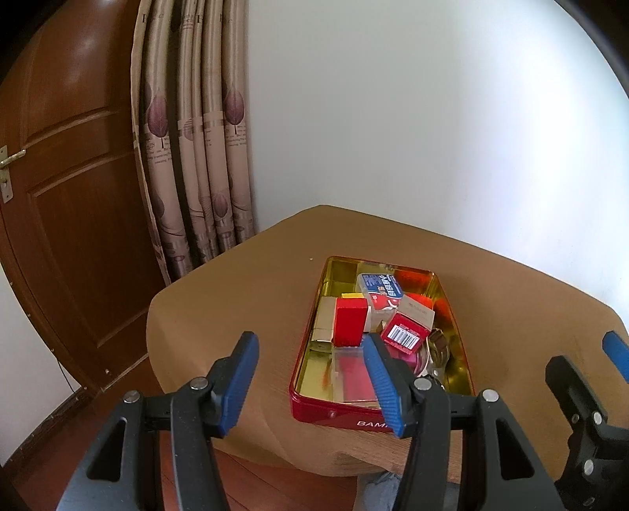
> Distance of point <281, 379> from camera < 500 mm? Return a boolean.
True
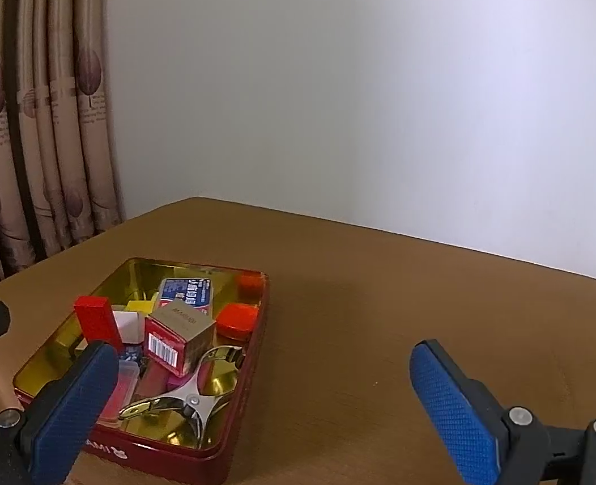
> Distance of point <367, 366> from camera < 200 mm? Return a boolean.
False
